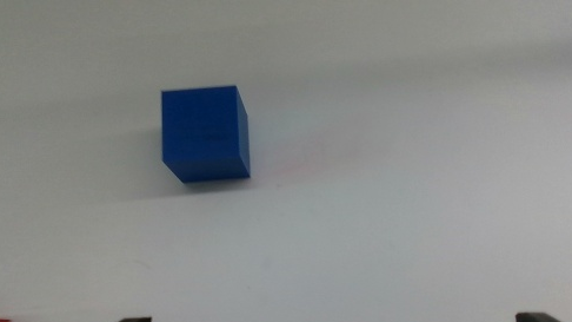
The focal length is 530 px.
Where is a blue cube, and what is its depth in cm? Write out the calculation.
Location: (204, 116)
Endpoints: (201, 89), (207, 180)
Size in pixels = sqrt((207 - 201)^2 + (180 - 89)^2) = 91 px
Actual size: about 6.4 cm
Distance from the camera = focal length * actual size / size in pixels = 530 * 6.4 / 91 = 37.3 cm
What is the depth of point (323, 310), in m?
0.371
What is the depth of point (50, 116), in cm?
41.0
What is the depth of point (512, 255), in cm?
37.6
